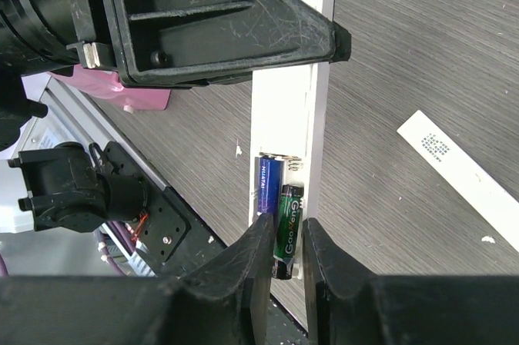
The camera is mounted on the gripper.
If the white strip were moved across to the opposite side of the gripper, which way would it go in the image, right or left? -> left
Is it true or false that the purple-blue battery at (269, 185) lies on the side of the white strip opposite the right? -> true
